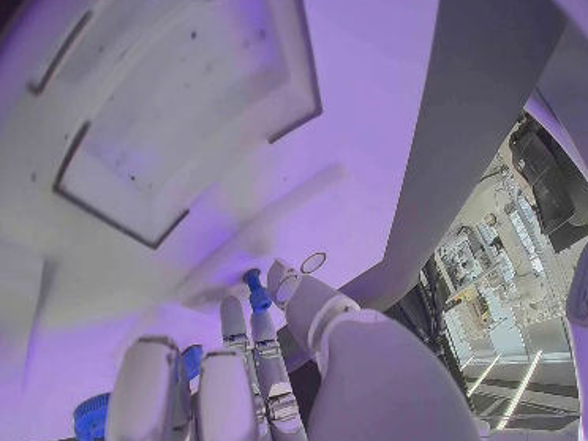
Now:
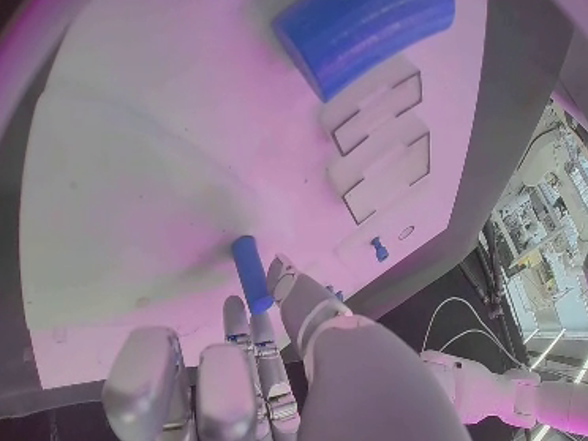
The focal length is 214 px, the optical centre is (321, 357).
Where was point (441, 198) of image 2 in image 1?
[373, 210]
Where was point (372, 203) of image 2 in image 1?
[171, 192]
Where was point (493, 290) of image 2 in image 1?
[435, 328]
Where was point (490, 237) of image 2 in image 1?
[432, 275]
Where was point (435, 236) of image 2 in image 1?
[366, 269]
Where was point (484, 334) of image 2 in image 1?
hidden
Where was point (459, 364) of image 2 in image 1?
hidden
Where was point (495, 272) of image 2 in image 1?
[437, 309]
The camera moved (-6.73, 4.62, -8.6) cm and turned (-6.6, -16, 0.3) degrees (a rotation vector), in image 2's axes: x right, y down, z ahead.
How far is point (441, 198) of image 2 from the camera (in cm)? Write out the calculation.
Same point in image 1: (373, 210)
Lens distortion: too large to triangulate
Depth by eye ≈ 20.7 cm
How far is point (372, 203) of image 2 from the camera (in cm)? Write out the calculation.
Same point in image 1: (171, 192)
Lens distortion: too large to triangulate
Depth by eye ≈ 13.8 cm
